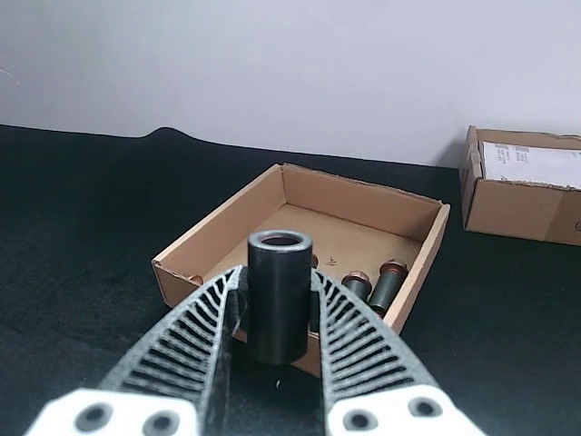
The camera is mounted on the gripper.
Let me know the depth of pixel (55, 322). Roughly is fine. Spell it out.
Two hundred eighty-two millimetres.

Camera distance of pixel (565, 144)? Roughly is fine. Spell it out.
Three hundred seventy-eight millimetres.

Distance of pixel (532, 34) from camera < 200 millimetres?
No.

Looking at this photo, is pixel (449, 222) or pixel (566, 282) farther from where the picture was taken?
Pixel (449, 222).

Tell me how far into the scene pixel (336, 229) sits, measured from the camera. Roughly is fine. Spell it out.
Three hundred fifty-six millimetres.

Quick one: depth of pixel (350, 127)? Roughly is fine. Spell it out.
Four hundred fifty-one millimetres.

